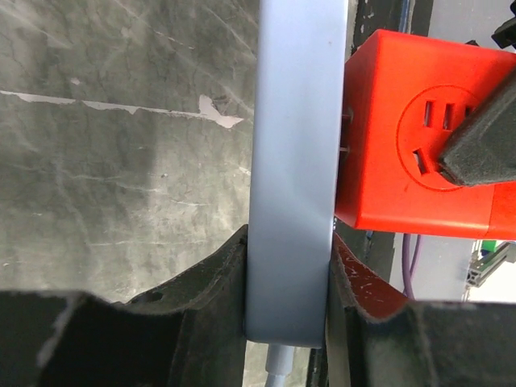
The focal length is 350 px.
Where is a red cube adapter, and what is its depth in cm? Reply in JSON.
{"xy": [418, 80], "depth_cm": 10.1}
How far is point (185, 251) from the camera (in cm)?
20.6
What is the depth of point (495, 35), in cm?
16.8
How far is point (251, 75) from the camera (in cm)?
21.4
